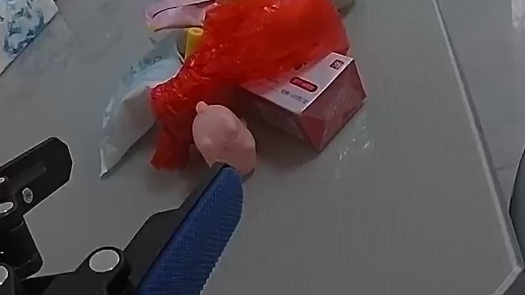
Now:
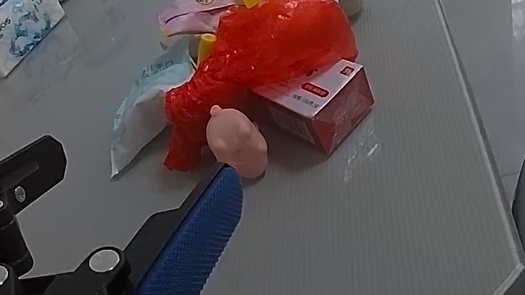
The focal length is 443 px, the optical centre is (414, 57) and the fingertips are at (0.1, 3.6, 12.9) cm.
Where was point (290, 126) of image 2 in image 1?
[279, 122]
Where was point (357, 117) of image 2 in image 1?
[348, 112]
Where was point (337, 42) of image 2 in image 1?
[326, 34]
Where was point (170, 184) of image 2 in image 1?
[160, 183]
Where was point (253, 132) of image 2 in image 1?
[240, 128]
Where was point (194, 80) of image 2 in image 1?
[180, 76]
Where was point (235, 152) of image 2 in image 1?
[221, 150]
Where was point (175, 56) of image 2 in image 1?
[164, 51]
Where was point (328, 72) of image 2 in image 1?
[317, 65]
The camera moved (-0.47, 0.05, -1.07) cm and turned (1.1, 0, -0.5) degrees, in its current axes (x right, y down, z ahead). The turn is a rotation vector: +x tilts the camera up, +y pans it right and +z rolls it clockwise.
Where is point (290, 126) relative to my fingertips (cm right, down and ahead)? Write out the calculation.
Match in image 1: (279, 122)
Lens distortion: too large to triangulate
Depth by eye ≈ 27.5 cm
Right of the camera ≈ -7.9 cm
Down from the camera ≈ 4.4 cm
From the fingertips = (right, down, depth) − fingertips = (-7.9, 4.4, 27.5) − (0.1, 3.6, 12.9) = (-8.0, 0.8, 14.6) cm
Between the fingers? no
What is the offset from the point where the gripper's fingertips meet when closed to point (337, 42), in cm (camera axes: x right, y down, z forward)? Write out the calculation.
Match in image 1: (326, 34)
Lens distortion: small
Without the rotation = (326, 34) rotated by (-1.1, 0, 0.5) degrees = (326, 42)
Shift in x = 326 − 337 = -11 px
Pixels from centre = 326 − 414 = -88 px
Depth = (focal length × move right − pixels from centre × move ahead) / shift = (443 × (-0.47) − (-88) × (-1.07)) / (-11) = (-208.21 − 94.16) / (-11) = -302.37 / (-11) = 27.5 cm
Right of the camera = (x − centre x) × depth / focal length = (337 − 414) × 27.5 / 443 = -4.8 cm
Down from the camera = (y − centre y) × depth / focal length = (42 − 57) × 27.5 / 443 = -0.9 cm
From the fingertips = (right, down, depth) − fingertips = (-4.8, -0.9, 27.5) − (0.1, 3.6, 12.9) = (-4.9, -4.5, 14.6) cm
Between the fingers? no
